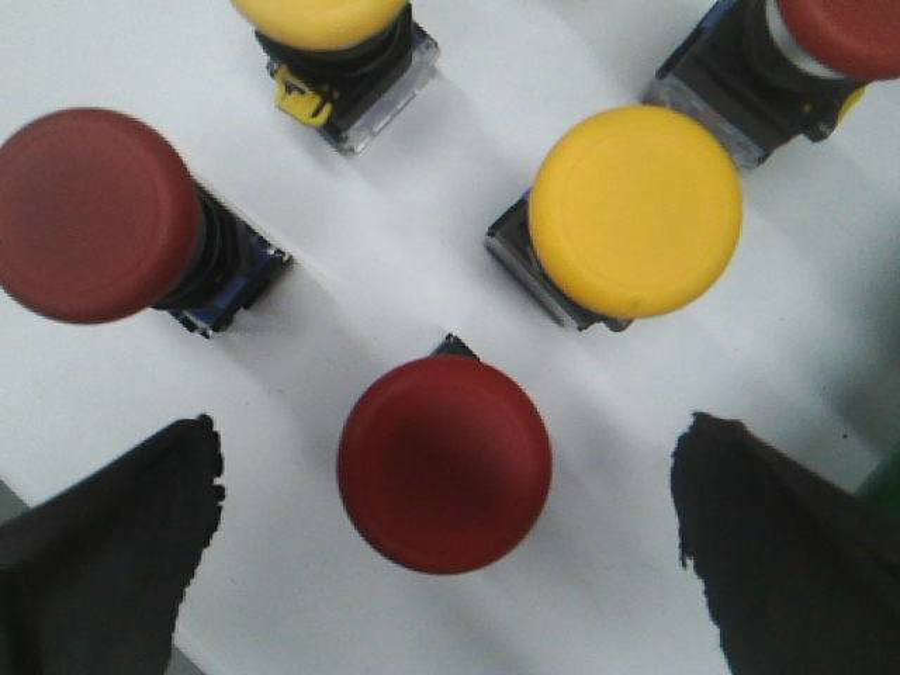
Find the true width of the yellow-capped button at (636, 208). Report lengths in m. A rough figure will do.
0.04 m

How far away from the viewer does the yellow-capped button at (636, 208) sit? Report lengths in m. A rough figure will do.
I'd estimate 0.12 m.

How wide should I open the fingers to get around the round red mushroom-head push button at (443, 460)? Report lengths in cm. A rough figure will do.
4 cm, roughly.

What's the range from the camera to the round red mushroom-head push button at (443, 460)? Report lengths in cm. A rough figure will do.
About 12 cm from the camera.

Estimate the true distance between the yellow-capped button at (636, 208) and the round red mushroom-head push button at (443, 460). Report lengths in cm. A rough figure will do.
Roughly 6 cm in a straight line.

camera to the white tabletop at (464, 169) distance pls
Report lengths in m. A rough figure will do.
Roughly 0.20 m.

